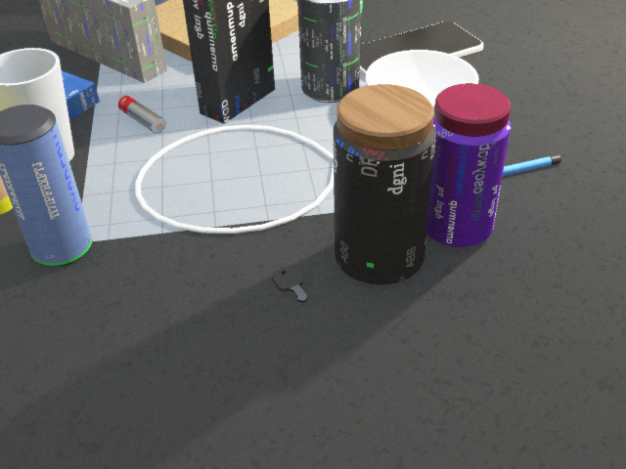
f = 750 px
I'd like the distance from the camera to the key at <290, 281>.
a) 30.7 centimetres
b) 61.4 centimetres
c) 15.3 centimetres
b) 61.4 centimetres
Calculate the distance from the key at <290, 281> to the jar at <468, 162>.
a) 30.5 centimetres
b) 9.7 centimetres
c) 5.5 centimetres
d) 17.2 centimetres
d) 17.2 centimetres
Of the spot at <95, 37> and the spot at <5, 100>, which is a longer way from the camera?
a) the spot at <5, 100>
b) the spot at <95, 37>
b) the spot at <95, 37>
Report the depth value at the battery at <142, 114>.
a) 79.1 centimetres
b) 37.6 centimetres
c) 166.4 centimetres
a) 79.1 centimetres
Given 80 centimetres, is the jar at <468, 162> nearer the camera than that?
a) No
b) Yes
b) Yes
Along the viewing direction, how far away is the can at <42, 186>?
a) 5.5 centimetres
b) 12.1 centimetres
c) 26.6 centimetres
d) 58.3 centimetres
d) 58.3 centimetres
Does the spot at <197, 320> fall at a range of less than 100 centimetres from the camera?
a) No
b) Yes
b) Yes
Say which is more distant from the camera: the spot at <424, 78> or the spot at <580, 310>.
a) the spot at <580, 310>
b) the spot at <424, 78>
b) the spot at <424, 78>
